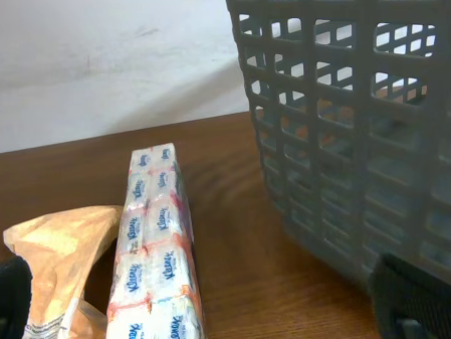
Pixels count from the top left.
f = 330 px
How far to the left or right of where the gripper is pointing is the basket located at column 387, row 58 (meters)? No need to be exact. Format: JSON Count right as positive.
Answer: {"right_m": 0.08}
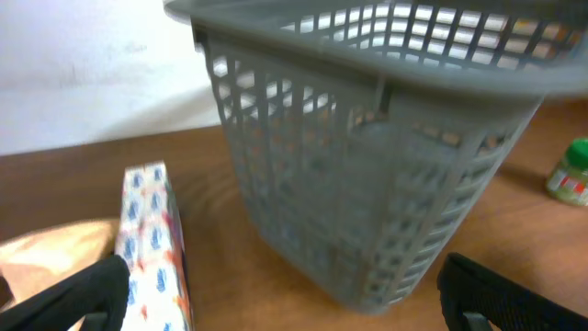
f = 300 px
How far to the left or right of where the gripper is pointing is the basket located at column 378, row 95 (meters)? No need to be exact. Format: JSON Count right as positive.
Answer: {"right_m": 0.04}
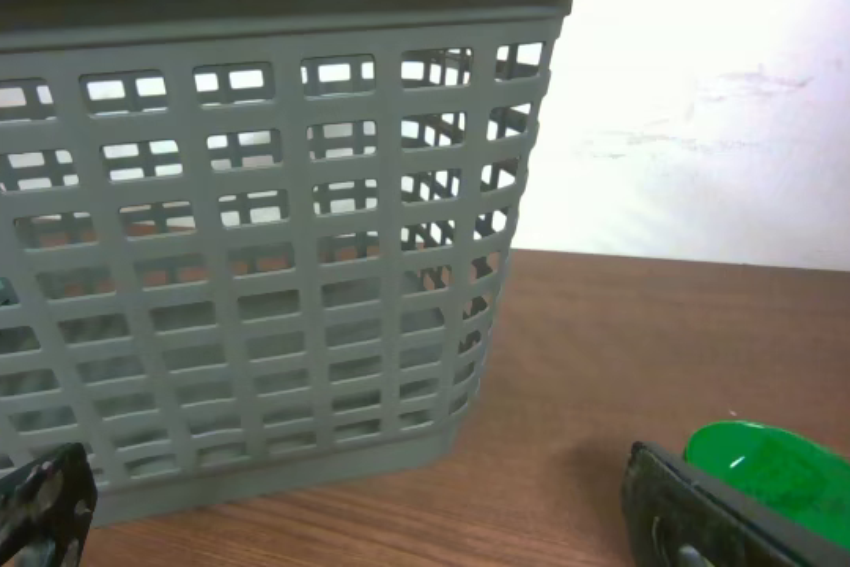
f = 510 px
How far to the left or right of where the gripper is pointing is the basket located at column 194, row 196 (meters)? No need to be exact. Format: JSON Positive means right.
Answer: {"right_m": -0.06}
